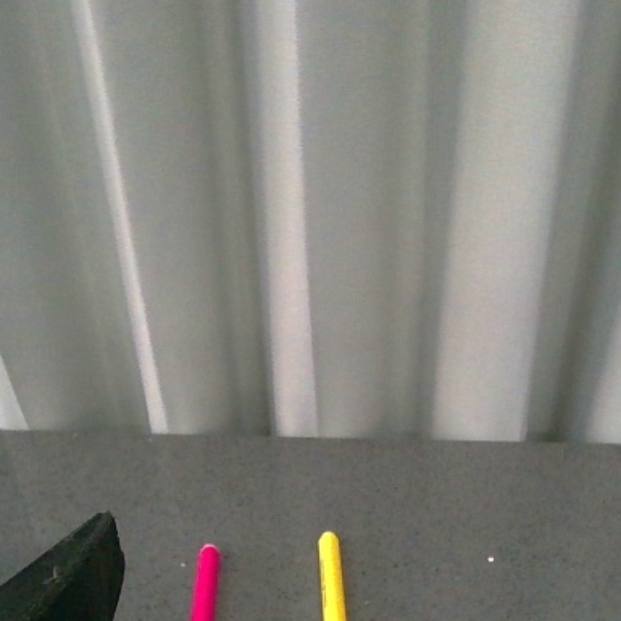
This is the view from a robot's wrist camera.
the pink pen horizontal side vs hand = left
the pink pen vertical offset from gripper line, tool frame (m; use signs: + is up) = -0.283
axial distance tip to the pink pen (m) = 0.240
